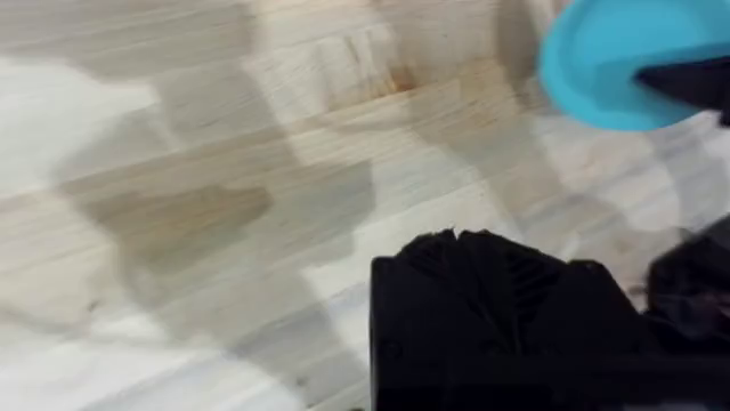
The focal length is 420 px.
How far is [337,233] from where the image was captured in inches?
12.37

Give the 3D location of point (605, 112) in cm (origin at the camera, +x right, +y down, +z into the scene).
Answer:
(18.2, -7.2, 31.0)

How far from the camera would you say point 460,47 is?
32.0cm

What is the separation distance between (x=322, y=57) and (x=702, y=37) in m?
0.24

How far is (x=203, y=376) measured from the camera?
0.30m

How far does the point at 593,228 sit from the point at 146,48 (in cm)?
45.5

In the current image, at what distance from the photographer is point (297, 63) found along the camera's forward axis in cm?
26.6

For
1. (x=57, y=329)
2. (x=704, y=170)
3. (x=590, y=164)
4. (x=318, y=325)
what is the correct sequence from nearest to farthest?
(x=57, y=329) < (x=318, y=325) < (x=590, y=164) < (x=704, y=170)

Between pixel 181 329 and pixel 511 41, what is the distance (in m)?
0.33

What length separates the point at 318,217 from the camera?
0.995ft

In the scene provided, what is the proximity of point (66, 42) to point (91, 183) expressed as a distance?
0.240ft

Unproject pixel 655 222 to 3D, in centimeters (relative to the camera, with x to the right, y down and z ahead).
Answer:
(36.5, 1.5, 51.6)

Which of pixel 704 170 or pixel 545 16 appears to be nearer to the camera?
pixel 545 16

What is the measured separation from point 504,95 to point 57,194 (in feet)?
1.07

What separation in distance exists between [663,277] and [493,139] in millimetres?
353

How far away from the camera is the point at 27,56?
8.07 inches

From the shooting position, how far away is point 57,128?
219mm

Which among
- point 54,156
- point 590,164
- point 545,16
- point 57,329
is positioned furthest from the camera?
point 590,164

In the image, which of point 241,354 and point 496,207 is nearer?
point 241,354

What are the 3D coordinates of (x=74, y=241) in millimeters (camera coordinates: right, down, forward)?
(-164, 18, 237)

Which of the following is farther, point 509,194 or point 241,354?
point 509,194

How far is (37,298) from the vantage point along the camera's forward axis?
0.777 feet

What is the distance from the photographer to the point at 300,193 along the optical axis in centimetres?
29.2
